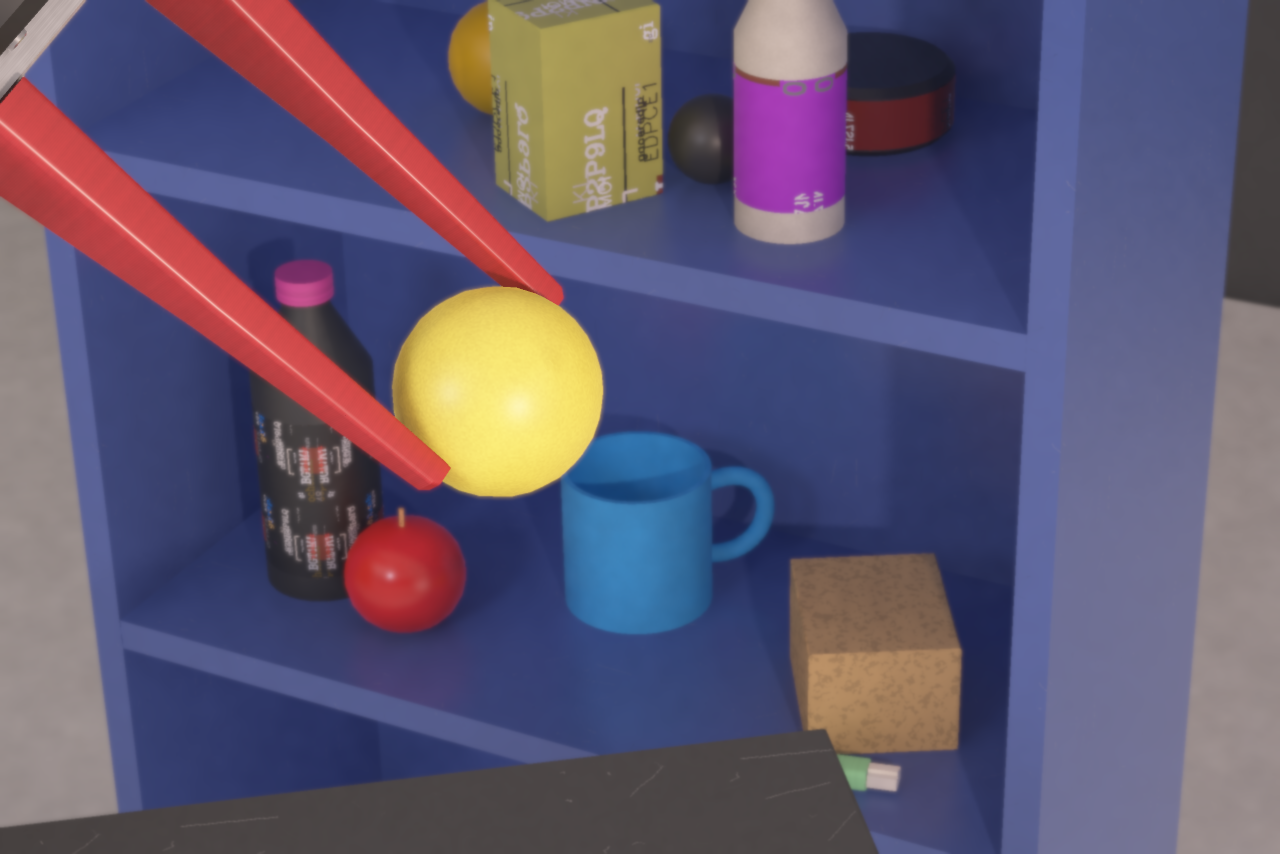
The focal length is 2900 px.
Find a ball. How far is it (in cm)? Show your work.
Pixel: (499, 389)
Edge pixels: (439, 304), (562, 474)
Apparent size = sqrt((562 - 439)^2 + (474 - 304)^2) = 210 px
Actual size: about 4.2 cm
Depth = focal length * actual size / apparent size = 2900 * 4.2 / 210 = 58.0 cm
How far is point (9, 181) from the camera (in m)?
0.548
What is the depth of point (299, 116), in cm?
58.6
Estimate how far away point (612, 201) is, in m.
1.352
